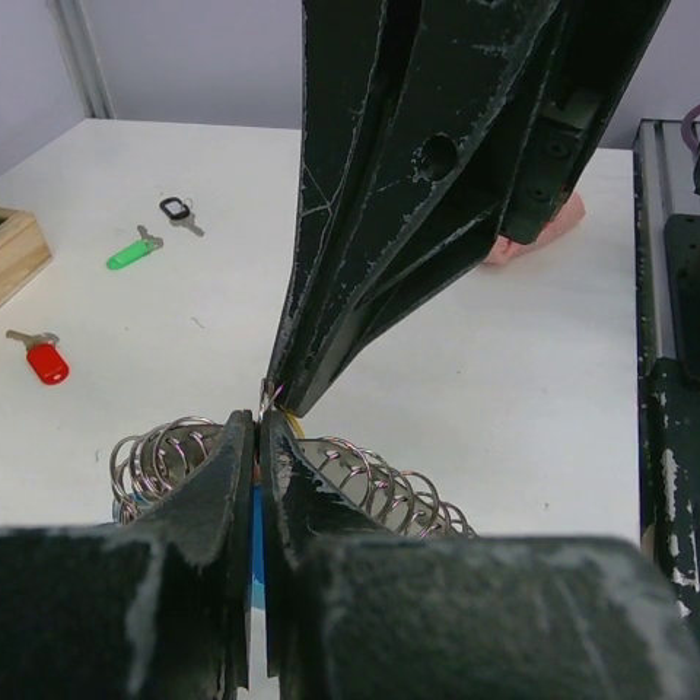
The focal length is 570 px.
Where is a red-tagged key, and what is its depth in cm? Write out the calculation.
Location: (43, 356)
Opposite edges: (28, 361), (58, 338)
Size in the image = sqrt((58 - 28)^2 + (361 - 338)^2) = 38 px
Real size: about 3.1 cm
Depth = focal length * real size / size in the image = 570 * 3.1 / 38 = 46.5 cm
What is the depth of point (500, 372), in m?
0.376
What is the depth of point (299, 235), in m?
0.137
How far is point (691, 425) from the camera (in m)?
0.326
